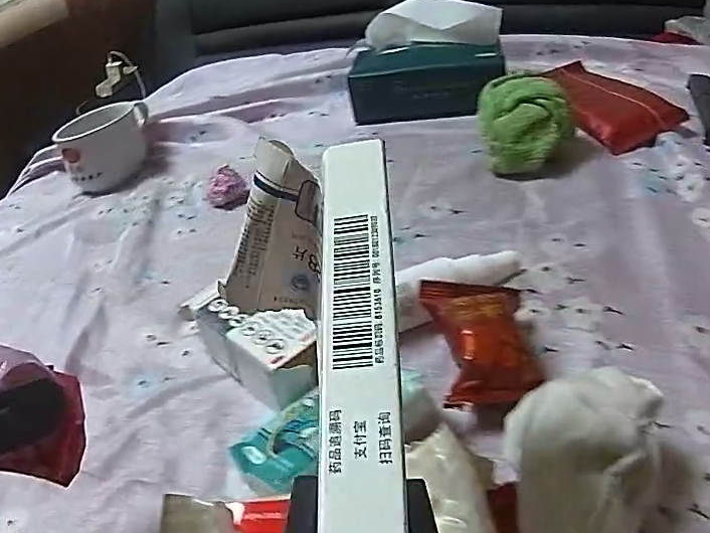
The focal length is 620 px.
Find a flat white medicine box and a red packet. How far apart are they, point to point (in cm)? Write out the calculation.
Flat white medicine box: at (358, 365), depth ≈ 11.3 cm
Red packet: at (484, 345), depth ≈ 26.2 cm
Difference in the image plane ≈ 5.6 cm
Depth difference = 26.2 − 11.3 = 14.9 cm
Straight-line distance = √(difference in the image plane² + depth difference²) = √(5.6² + 14.9²) = 15.9 cm
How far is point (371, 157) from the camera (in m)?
0.138
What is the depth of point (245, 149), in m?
0.555
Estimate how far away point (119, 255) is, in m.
0.439
